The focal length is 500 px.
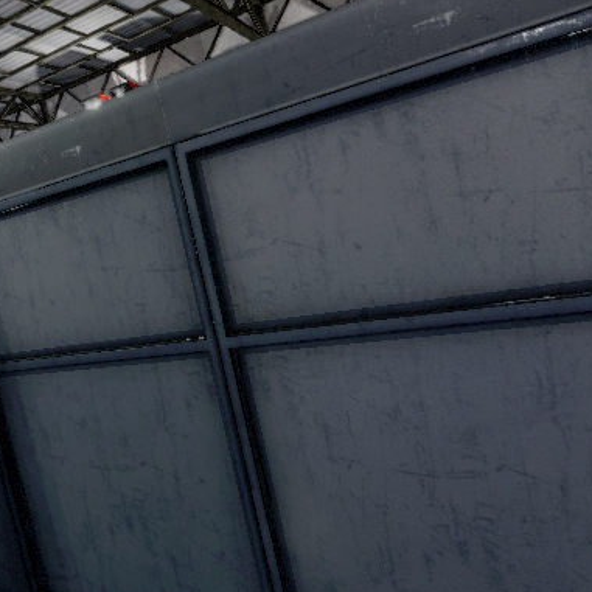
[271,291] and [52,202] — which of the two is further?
[52,202]

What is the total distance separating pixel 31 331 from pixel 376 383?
2256mm

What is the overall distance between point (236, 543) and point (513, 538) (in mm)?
1461

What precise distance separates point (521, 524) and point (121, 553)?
2425 mm

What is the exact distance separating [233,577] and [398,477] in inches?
49.1

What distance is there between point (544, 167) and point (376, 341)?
1010mm

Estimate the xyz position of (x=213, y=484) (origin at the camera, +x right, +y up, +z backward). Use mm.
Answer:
(-482, -1065, -2902)

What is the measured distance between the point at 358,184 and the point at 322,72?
0.52m

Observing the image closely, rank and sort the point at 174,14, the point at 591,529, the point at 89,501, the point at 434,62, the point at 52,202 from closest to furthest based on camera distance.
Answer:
1. the point at 434,62
2. the point at 591,529
3. the point at 52,202
4. the point at 89,501
5. the point at 174,14

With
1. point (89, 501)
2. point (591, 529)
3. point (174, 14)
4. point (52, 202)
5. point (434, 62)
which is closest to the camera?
point (434, 62)

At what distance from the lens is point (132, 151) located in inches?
101

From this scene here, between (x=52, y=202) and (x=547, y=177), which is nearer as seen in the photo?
(x=547, y=177)

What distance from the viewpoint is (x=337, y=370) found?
8.14ft

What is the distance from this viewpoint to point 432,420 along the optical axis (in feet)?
7.78

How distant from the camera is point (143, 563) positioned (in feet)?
10.6

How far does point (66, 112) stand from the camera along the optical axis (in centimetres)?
1437

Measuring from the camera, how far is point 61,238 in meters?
2.93

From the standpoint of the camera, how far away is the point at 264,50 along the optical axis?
220 cm

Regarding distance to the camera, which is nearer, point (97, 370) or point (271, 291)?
point (271, 291)

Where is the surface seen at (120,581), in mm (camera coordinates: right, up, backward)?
(-1172, -1875, -3353)

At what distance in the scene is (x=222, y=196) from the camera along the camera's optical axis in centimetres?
249

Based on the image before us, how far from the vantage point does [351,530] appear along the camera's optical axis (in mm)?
2646

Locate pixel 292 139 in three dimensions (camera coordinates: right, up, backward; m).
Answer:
(-0.02, 0.75, -2.30)
